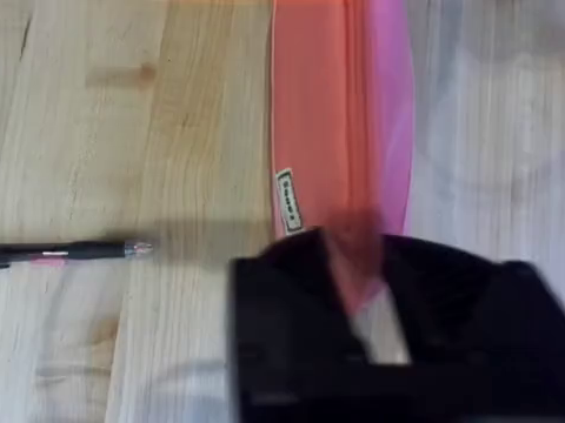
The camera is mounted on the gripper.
Tell me the distance between the camera and the point at (208, 329). Measure in m. Answer in JSON.
Answer: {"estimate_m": 0.266}
i need the depth for the point at (341, 190)
Measure in m. Answer in JSON.
Answer: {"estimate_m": 0.197}
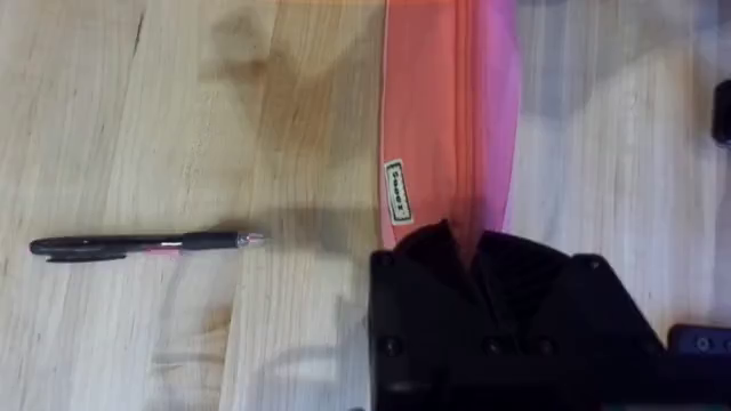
Tell me the distance between the camera and the point at (16, 151). Measure in m. Answer in JSON.
Answer: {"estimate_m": 0.275}
i need the depth for the point at (342, 191)
Measure in m. Answer in JSON.
Answer: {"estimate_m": 0.280}
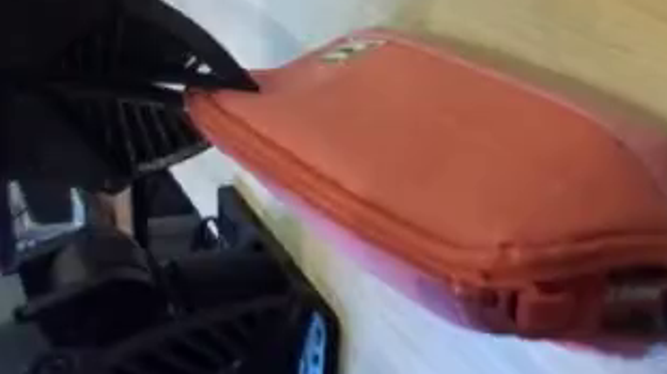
Tell me the distance between the camera and the point at (28, 118). Measure in m. Answer in JSON.
Answer: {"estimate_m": 0.351}
i need the depth for the point at (311, 240)
Measure in m. Answer in JSON.
Answer: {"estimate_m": 0.510}
